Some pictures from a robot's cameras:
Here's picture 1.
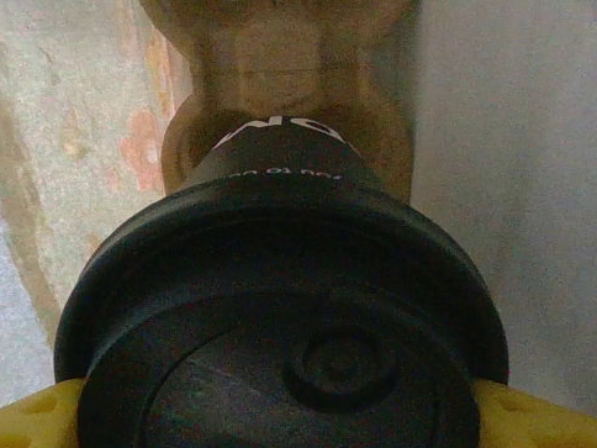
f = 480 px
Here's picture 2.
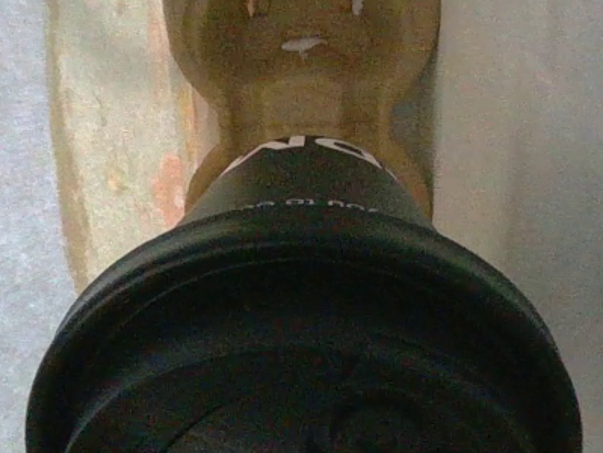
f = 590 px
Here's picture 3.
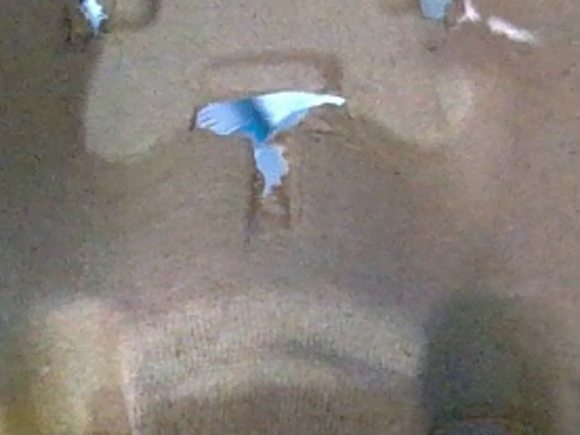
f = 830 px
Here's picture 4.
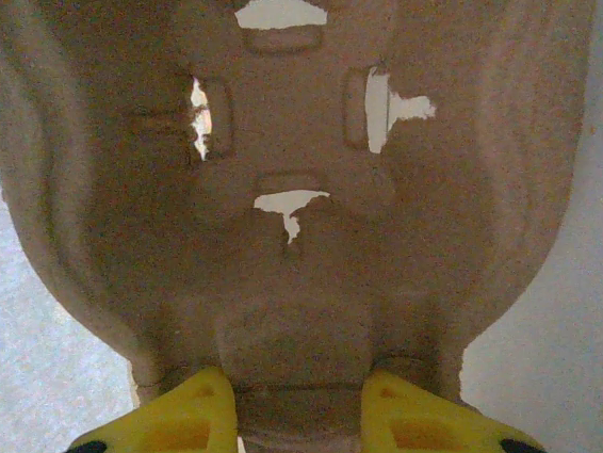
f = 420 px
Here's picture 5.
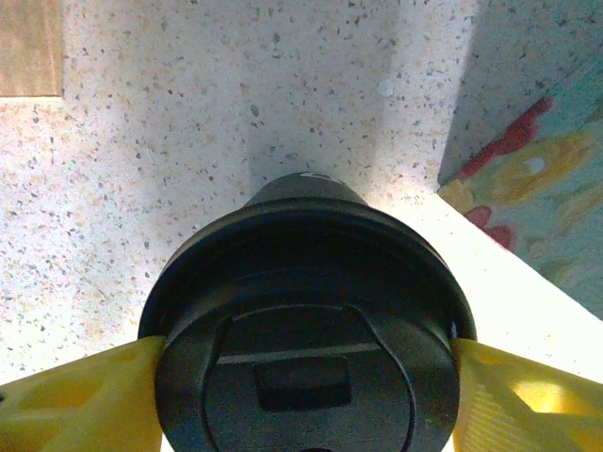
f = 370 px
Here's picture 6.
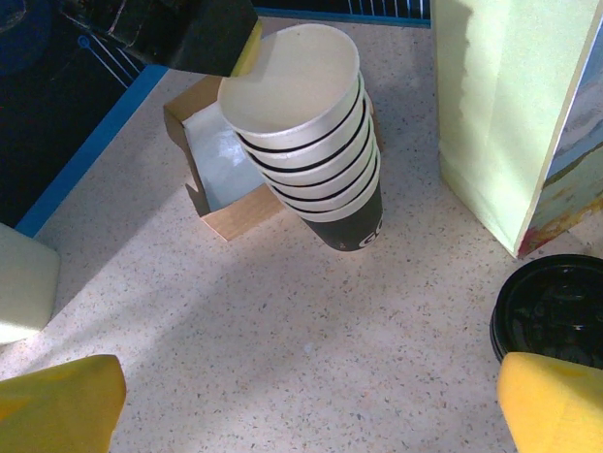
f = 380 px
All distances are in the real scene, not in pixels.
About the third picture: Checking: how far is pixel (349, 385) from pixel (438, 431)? 0.015 m
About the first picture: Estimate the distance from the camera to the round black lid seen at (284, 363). 0.074 m
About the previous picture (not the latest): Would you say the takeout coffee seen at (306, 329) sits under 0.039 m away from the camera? no
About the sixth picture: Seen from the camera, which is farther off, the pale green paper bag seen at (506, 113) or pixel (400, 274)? pixel (400, 274)
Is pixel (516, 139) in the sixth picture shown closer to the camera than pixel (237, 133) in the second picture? yes
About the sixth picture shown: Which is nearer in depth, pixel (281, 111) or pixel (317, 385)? pixel (281, 111)
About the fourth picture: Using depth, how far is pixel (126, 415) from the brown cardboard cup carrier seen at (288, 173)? 0.071 m
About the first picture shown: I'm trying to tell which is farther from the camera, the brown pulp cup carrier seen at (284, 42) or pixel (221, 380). the brown pulp cup carrier seen at (284, 42)
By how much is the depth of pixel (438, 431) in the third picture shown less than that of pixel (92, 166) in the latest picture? 0.496 m
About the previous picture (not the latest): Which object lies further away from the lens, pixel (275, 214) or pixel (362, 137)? pixel (362, 137)
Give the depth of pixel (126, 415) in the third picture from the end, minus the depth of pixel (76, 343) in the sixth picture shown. -0.371 m
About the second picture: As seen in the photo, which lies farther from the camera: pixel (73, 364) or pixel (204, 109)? pixel (204, 109)
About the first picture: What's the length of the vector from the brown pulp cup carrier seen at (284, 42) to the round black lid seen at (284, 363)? 0.157 m
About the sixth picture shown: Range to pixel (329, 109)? 0.205 m
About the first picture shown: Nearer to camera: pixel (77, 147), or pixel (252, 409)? pixel (252, 409)
